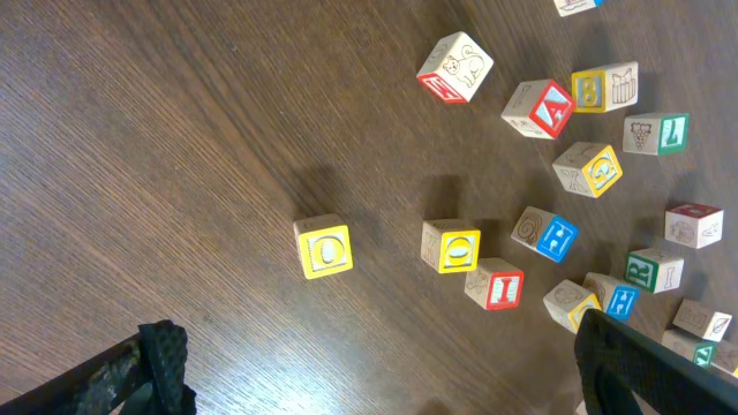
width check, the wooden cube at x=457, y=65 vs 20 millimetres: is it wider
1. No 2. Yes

2. Yes

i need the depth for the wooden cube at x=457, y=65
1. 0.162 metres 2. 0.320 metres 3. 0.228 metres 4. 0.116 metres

3. 0.228 metres

